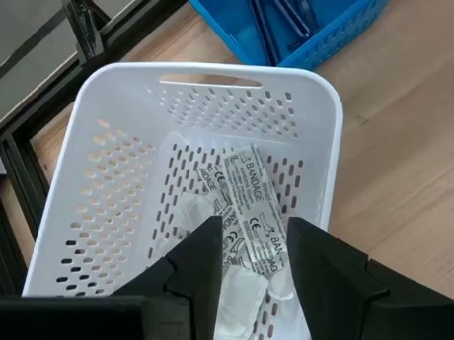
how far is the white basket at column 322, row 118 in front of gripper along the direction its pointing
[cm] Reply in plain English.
It's 7.0 centimeters.
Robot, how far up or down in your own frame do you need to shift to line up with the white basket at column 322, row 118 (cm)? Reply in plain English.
2.9 centimeters up.
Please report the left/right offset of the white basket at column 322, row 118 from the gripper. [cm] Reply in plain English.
4.0 centimeters to the right or so.
